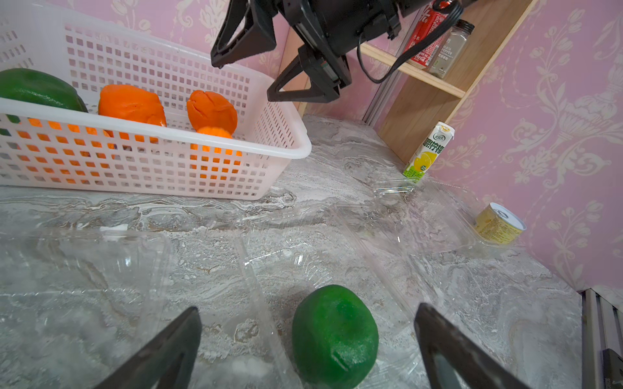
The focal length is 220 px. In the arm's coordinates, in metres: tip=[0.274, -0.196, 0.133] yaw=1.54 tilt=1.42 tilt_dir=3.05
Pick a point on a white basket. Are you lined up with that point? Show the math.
White basket: pixel (66, 149)
Spot straight below the gripper: below the image
Error right in the image ≈ -0.197 m
Error up in the image ≈ 0.120 m
Image right, in the arm's axes = (cos(yaw), sin(yaw)) = (cos(1.54), sin(1.54)) = (0.031, 1.000)
Image up, in the arm's axes = (-sin(yaw), cos(yaw)) = (-1.000, 0.031)
Move = error right * image right + error up * image up = -0.197 * (0.031, 1.000) + 0.120 * (-1.000, 0.031) = (-0.126, -0.193) m
Target = tip + move = (0.274, -0.196) + (-0.126, -0.193) = (0.148, -0.389) m
Distance to move = sqrt((-0.126)^2 + (-0.193)^2) = 0.230 m
Lined up (within 0.02 m)? 0.230 >= 0.02, so no
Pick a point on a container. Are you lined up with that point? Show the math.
Container: pixel (83, 289)
Spot straight below the gripper: below the image
Error right in the image ≈ -0.146 m
Error up in the image ≈ 0.051 m
Image right, in the arm's axes = (cos(yaw), sin(yaw)) = (cos(1.54), sin(1.54)) = (0.031, 1.000)
Image up, in the arm's axes = (-sin(yaw), cos(yaw)) = (-1.000, 0.031)
Move = error right * image right + error up * image up = -0.146 * (0.031, 1.000) + 0.051 * (-1.000, 0.031) = (-0.056, -0.144) m
Target = tip + move = (0.274, -0.196) + (-0.056, -0.144) = (0.218, -0.340) m
Distance to move = sqrt((-0.056)^2 + (-0.144)^2) = 0.155 m
Lined up (within 0.02 m)? 0.155 >= 0.02, so no
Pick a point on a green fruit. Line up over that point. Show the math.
Green fruit: pixel (334, 324)
Spot straight below the gripper: below the image
Error right in the image ≈ 0.046 m
Error up in the image ≈ 0.031 m
Image right, in the arm's axes = (cos(yaw), sin(yaw)) = (cos(1.54), sin(1.54)) = (0.031, 1.000)
Image up, in the arm's axes = (-sin(yaw), cos(yaw)) = (-1.000, 0.031)
Move = error right * image right + error up * image up = 0.046 * (0.031, 1.000) + 0.031 * (-1.000, 0.031) = (-0.030, 0.047) m
Target = tip + move = (0.274, -0.196) + (-0.030, 0.047) = (0.244, -0.149) m
Distance to move = sqrt((-0.030)^2 + 0.047^2) = 0.056 m
Already lined up (within 0.02 m)? 0.056 >= 0.02, so no
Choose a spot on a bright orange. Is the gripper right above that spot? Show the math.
Bright orange: pixel (128, 103)
Spot straight below the gripper: below the image
Error right in the image ≈ -0.205 m
Error up in the image ≈ 0.214 m
Image right, in the arm's axes = (cos(yaw), sin(yaw)) = (cos(1.54), sin(1.54)) = (0.031, 1.000)
Image up, in the arm's axes = (-sin(yaw), cos(yaw)) = (-1.000, 0.031)
Move = error right * image right + error up * image up = -0.205 * (0.031, 1.000) + 0.214 * (-1.000, 0.031) = (-0.220, -0.198) m
Target = tip + move = (0.274, -0.196) + (-0.220, -0.198) = (0.054, -0.394) m
Distance to move = sqrt((-0.220)^2 + (-0.198)^2) = 0.296 m
Lined up (within 0.02 m)? 0.296 >= 0.02, so no
